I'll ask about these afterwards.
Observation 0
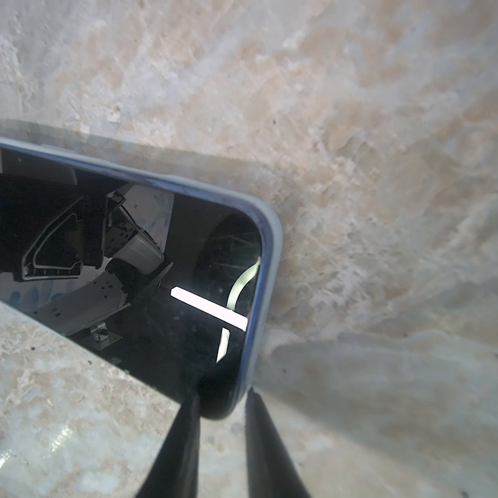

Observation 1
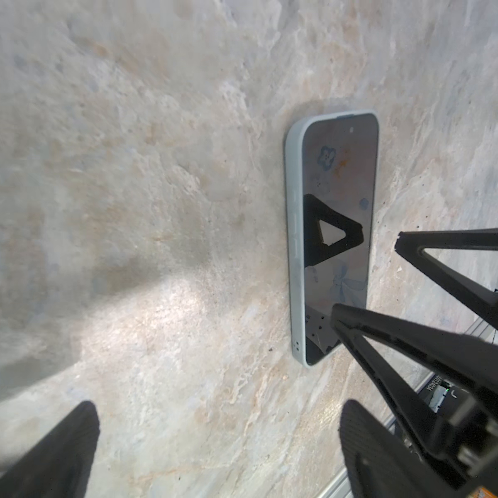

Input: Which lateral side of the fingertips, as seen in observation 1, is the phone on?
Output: Right
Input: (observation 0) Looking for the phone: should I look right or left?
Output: Left
